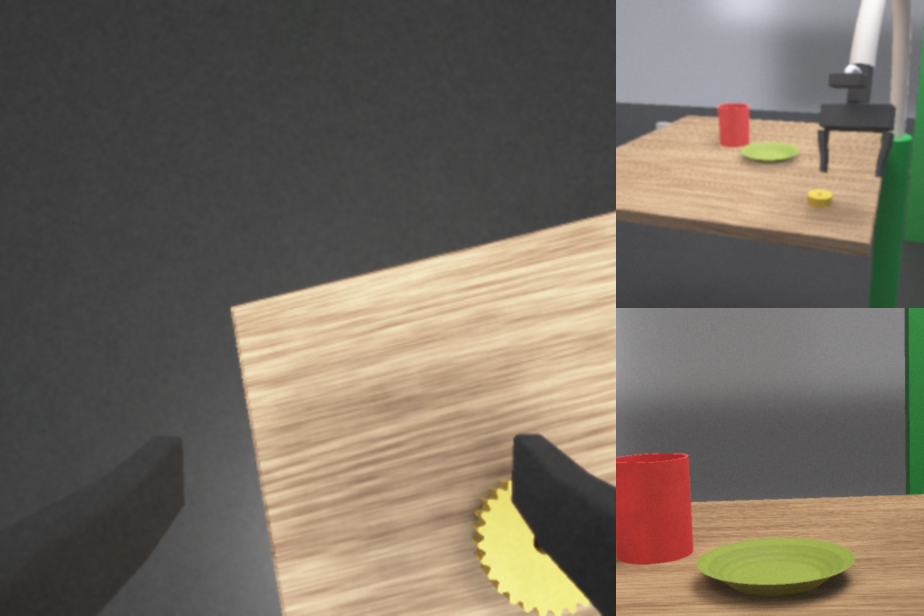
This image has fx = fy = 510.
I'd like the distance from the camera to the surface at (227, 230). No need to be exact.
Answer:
4 ft
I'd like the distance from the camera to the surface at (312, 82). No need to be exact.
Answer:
4 ft
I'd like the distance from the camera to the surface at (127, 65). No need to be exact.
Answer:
5 ft
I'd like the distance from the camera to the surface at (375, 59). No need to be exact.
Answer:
4 ft
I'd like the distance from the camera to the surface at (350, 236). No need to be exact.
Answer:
4 ft
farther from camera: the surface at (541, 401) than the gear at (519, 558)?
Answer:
yep
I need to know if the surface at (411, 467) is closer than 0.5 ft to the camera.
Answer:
nope
